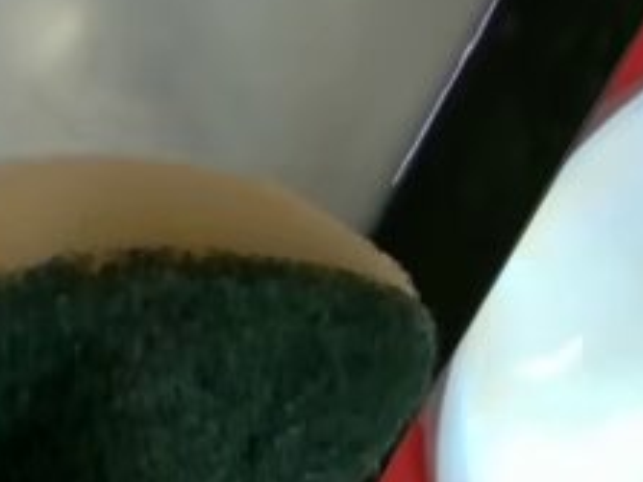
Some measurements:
Q: Give an estimate of the distance between point [125, 428] and point [341, 4]. Give it in centimeters.
A: 15.9
Q: What is the depth value of point [174, 469]? Give it in centimeters.
A: 7.5
Q: how far between point [27, 41] and point [203, 59]
Give it in centimeters.
A: 3.8
Q: What's the distance from my viewpoint to point [338, 108]? Give it in centimeters.
A: 22.2
Q: Nearer to camera: point [36, 102], or point [125, 428]?
A: point [125, 428]
